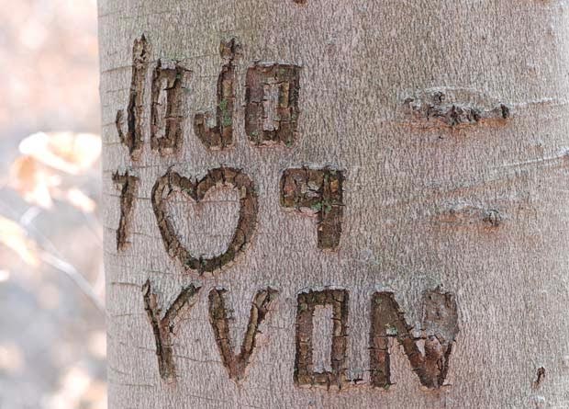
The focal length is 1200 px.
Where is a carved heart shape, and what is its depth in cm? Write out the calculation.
Pixel: (198, 196)
Opposite edges: (156, 218), (257, 208)
Size in the image = √((257 - 156)² + (218 - 208)²) = 101 px
True size ≈ 8.0 cm
Depth = focal length × true size / size in the image = 1200 × 8.0 / 101 = 95.0 cm
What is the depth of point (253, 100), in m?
0.938
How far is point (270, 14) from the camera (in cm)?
93.2
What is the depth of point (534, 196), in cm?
94.4
